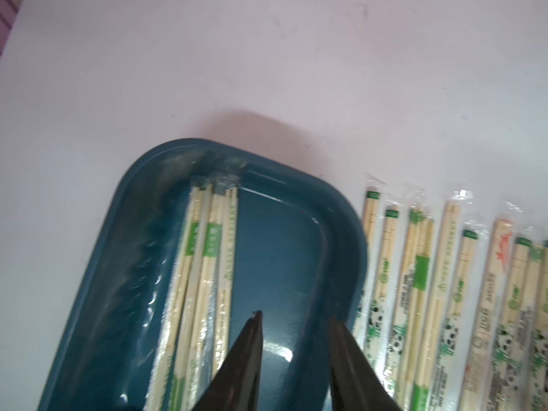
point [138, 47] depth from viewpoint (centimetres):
21.9
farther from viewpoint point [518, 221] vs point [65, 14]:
point [65, 14]
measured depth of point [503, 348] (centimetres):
18.6
